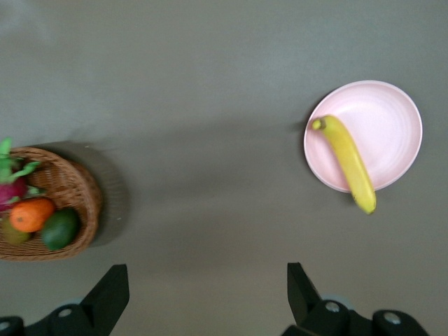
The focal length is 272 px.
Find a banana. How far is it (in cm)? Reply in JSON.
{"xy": [348, 162], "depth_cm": 46.4}
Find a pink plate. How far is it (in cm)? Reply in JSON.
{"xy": [388, 122], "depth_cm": 47.7}
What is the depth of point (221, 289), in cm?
61.9
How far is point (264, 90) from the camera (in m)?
0.494
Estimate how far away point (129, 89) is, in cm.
52.6
